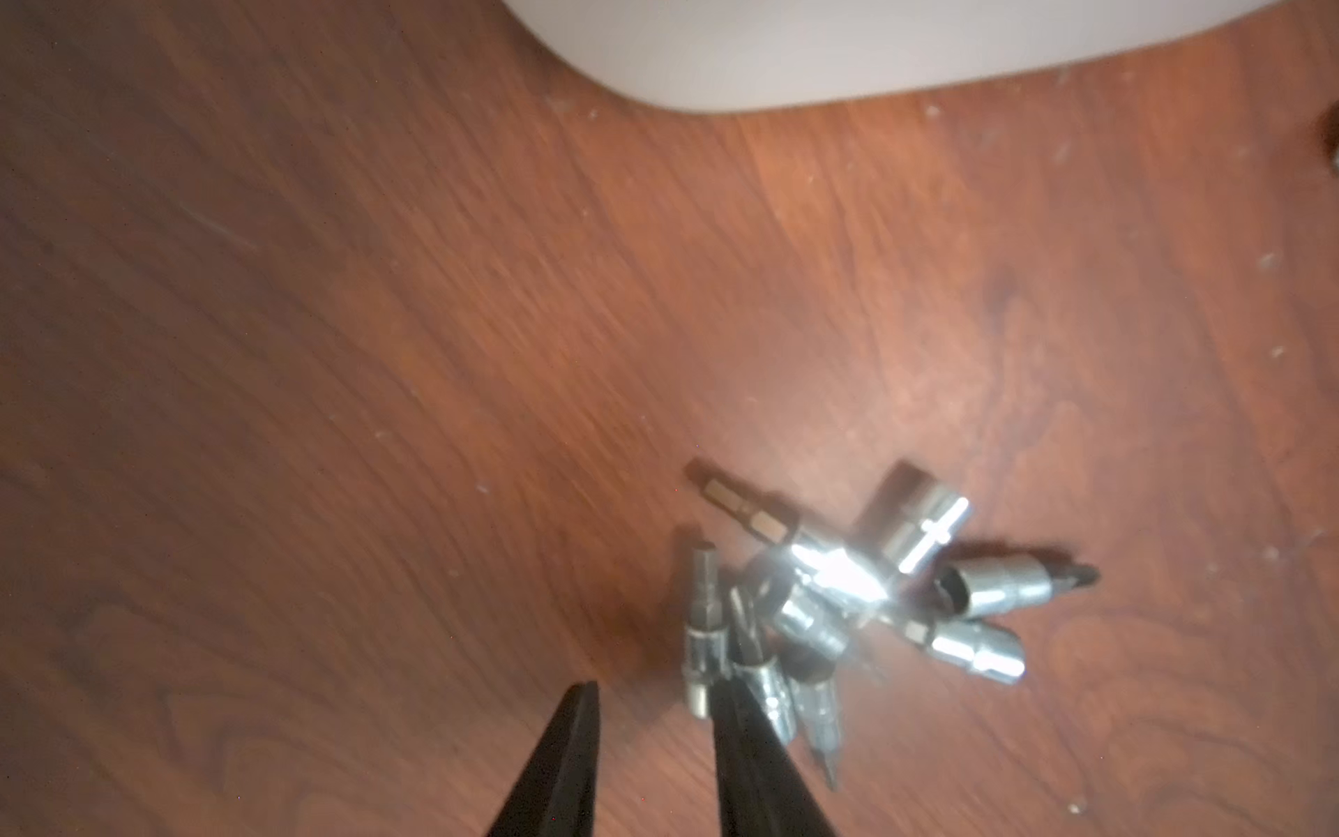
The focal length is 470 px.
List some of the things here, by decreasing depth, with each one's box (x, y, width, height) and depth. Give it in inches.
1. silver metal socket: [790, 678, 53, 75], 4.1 in
2. silver socket bit: [785, 651, 57, 140], 4.0 in
3. silver socket bit: [683, 542, 46, 178], 4.0 in
4. silver metal socket: [683, 626, 47, 94], 4.0 in
5. silver metal socket: [732, 656, 65, 89], 3.9 in
6. silver socket bit: [728, 585, 69, 160], 3.9 in
7. silver socket bit: [879, 611, 147, 74], 3.9 in
8. silver socket bit: [935, 554, 165, 65], 3.8 in
9. silver socket bit: [754, 566, 98, 95], 3.8 in
10. silver socket bit: [702, 476, 188, 145], 3.8 in
11. silver socket bit: [876, 475, 95, 122], 3.7 in
12. white plastic object: [505, 0, 767, 112], 3.0 in

